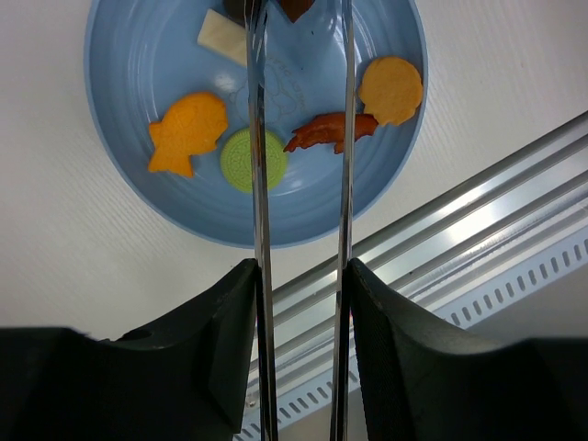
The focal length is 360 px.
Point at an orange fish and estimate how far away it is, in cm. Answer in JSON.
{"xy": [186, 131], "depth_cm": 21.9}
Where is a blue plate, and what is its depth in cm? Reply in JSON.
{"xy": [130, 55], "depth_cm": 20.7}
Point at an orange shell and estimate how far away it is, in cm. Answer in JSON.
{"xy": [392, 89], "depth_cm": 22.3}
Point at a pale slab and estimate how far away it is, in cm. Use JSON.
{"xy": [222, 38], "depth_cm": 20.6}
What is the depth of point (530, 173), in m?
0.282
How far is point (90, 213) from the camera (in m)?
0.253
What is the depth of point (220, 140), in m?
0.236
